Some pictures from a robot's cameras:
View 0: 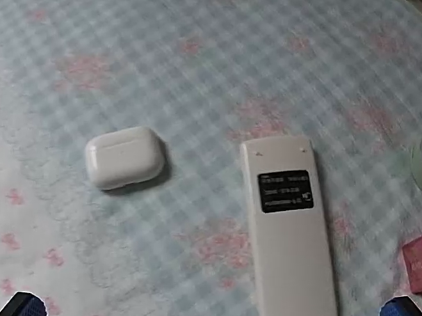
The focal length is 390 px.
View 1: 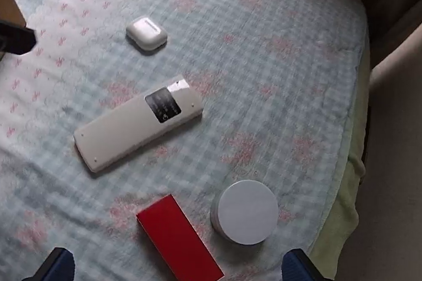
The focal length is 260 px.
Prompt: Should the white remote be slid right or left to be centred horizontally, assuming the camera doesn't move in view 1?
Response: right

